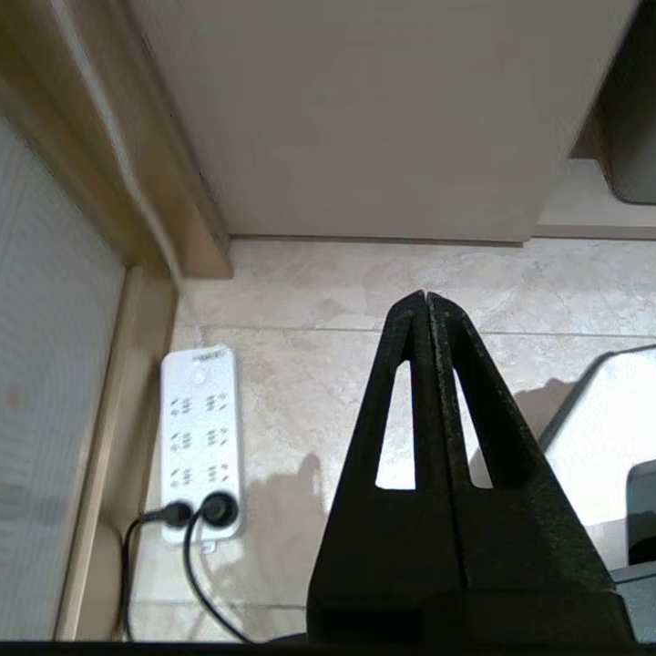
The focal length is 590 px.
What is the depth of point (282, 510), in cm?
72.3
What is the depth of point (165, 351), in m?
0.81
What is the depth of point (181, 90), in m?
0.58
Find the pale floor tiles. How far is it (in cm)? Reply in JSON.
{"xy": [355, 302], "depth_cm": 81.4}
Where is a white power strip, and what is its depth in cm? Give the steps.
Pixel: (201, 442)
Edges: (193, 349), (205, 540)
Span in the image = sqrt((205 - 193)^2 + (540 - 349)^2) = 191 px
True span: about 24.1 cm
Distance from the camera = focal length * true span / span in the image = 590 * 24.1 / 191 = 74.4 cm
